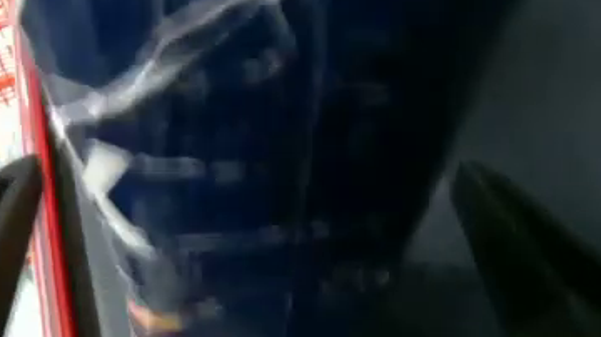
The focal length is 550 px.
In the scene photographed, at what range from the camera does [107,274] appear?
193 mm

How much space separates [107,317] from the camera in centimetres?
18.2

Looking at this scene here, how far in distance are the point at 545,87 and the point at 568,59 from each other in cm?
2.6

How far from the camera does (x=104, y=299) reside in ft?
0.61

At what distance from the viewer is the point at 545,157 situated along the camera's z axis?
0.24 meters

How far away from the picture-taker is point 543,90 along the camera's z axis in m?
0.27

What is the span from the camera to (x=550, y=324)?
0.314 ft

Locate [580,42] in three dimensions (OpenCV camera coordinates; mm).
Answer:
(133, -60, 292)

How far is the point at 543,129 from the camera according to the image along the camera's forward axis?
25.2cm

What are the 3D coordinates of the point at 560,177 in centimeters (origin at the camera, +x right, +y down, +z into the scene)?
(10.1, 0.4, 23.5)

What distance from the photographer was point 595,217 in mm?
224

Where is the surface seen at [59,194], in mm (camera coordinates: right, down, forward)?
(-100, 11, 215)

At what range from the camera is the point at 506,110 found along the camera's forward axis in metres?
0.26
